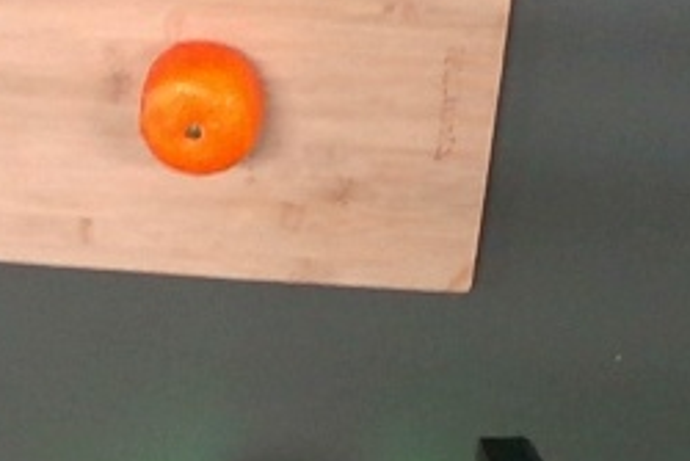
Along the camera's viewing axis, the orange is 21.6 inches out.
Edge to edge, the orange spans 2.5 inches.
